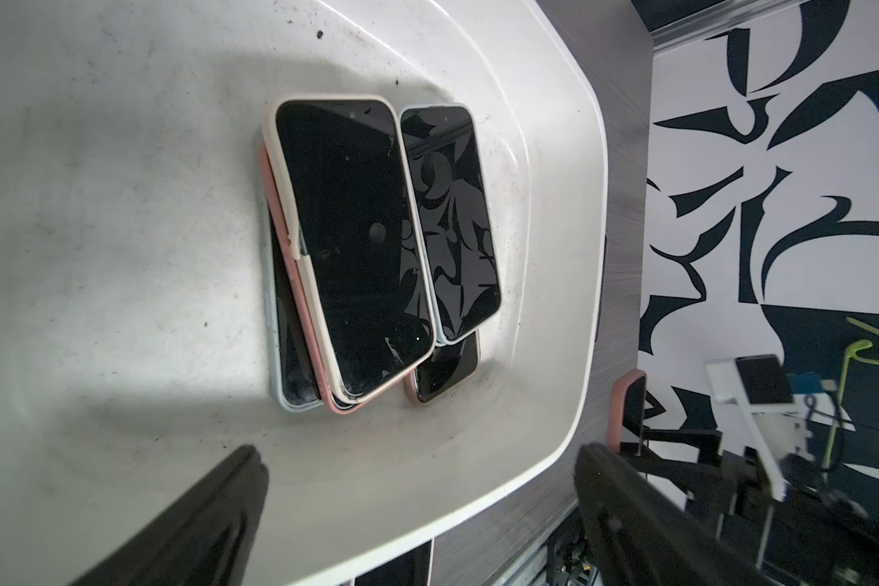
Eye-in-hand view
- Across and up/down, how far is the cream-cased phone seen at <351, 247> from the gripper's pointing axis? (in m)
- 0.030 metres to the left / 0.024 metres up.
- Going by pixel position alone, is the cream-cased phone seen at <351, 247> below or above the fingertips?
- Above.
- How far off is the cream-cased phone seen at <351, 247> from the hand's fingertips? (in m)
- 0.105 metres.
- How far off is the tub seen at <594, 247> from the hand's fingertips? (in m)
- 0.249 metres.
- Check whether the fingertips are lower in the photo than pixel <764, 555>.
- No.
